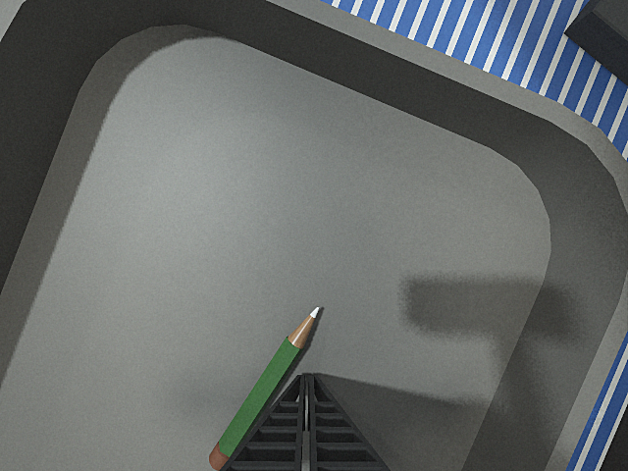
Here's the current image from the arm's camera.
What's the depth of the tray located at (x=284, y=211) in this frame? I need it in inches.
About 5.5 in.
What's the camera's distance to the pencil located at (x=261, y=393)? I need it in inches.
Approximately 5.2 in.
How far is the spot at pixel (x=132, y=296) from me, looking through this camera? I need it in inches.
I'd say 5.6 in.
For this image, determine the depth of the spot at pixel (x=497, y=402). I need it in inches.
It's 5.5 in away.
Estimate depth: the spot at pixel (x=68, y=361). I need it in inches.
Estimated at 5.6 in.
